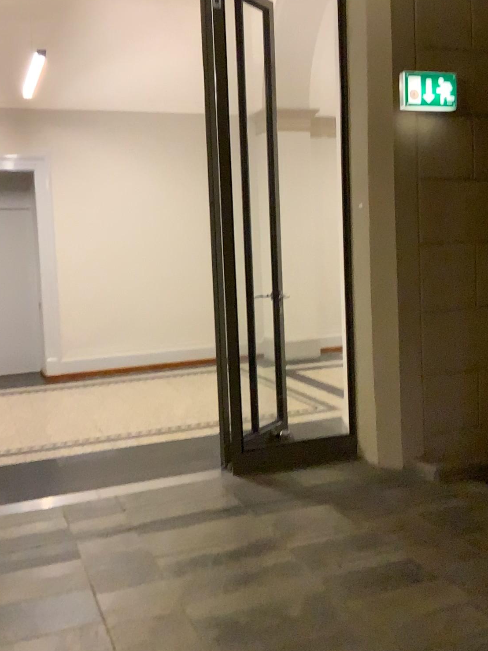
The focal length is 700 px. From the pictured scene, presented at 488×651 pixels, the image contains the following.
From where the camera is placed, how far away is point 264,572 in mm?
3077

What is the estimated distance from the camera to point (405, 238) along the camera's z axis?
430 cm

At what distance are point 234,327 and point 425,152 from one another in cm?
158

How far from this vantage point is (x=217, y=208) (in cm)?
421

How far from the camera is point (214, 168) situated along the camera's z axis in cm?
419

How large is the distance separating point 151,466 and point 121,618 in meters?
1.73

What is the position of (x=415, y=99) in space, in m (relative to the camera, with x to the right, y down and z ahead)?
(1.03, -1.35, 4.17)

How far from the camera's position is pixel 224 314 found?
4.33m

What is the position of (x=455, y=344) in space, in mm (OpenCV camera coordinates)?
(1333, 116, 4472)

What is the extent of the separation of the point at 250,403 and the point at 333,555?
145 centimetres

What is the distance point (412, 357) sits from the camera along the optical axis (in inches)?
173

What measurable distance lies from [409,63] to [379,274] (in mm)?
1275

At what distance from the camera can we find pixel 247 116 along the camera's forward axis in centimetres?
463

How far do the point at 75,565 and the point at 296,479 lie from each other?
1.49 m

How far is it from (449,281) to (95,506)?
2504 millimetres

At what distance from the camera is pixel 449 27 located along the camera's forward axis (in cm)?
425

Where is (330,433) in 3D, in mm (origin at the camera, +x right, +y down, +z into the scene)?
(576, 723, 4776)

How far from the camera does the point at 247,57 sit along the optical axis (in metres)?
4.58
